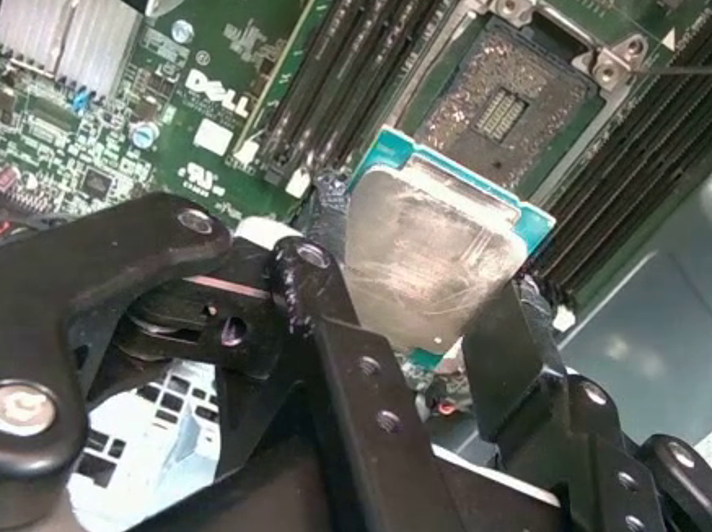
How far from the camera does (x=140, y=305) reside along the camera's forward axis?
99 mm

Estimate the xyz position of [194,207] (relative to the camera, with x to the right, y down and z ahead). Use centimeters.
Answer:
(-2.7, -1.0, 10.9)

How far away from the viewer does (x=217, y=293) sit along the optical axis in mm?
104

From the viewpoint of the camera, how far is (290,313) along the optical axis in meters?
0.10

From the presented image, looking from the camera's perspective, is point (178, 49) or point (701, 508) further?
point (178, 49)

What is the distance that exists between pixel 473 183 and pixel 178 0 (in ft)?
0.39

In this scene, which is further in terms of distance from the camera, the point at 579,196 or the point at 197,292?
the point at 579,196

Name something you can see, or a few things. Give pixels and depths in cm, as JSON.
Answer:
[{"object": "cpu", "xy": [430, 264], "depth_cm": 14.6}]

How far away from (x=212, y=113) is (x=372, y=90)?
65 millimetres

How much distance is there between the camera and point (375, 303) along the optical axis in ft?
0.50

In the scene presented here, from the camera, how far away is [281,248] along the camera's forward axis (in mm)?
114

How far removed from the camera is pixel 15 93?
264mm

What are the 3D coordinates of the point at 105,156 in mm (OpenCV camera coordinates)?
(-105, -46, 277)

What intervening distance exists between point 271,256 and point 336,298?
0.058ft

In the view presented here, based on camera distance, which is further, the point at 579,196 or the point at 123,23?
the point at 579,196

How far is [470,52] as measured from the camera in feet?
0.80

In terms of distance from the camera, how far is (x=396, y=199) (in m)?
0.14
